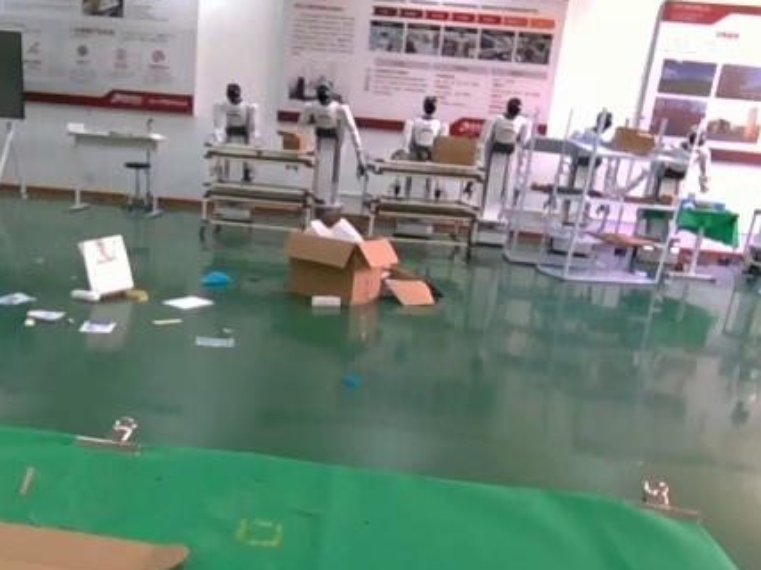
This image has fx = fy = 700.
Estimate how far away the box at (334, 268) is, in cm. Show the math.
True span ≈ 52.7 cm
Opposite edges: (289, 264), (381, 273)
Apparent span = √((381 − 289)² + (273 − 264)²) = 92 px
Distance from the camera = focal length × true span ÷ apparent span = 700 × 52.7 ÷ 92 = 401.0 cm
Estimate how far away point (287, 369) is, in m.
2.91
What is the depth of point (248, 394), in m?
2.66
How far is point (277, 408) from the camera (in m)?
2.55
